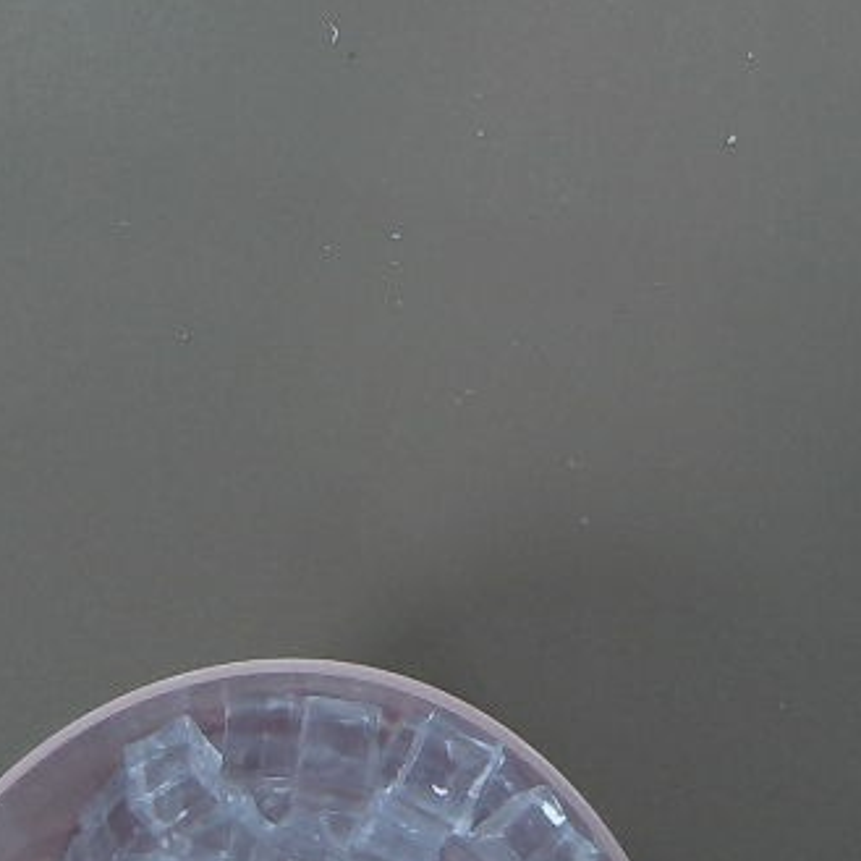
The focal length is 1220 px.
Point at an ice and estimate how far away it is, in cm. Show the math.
Location: (338, 752)
Edge pixels: (332, 808), (345, 702)
Span in the image = √((345 − 332)² + (808 − 702)²) = 107 px
Real span ≈ 3.0 cm
Depth = focal length × real span ÷ span in the image = 1220 × 3.0 ÷ 107 = 34.2 cm
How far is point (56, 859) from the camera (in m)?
0.33
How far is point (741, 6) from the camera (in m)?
0.46
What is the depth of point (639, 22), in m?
0.46
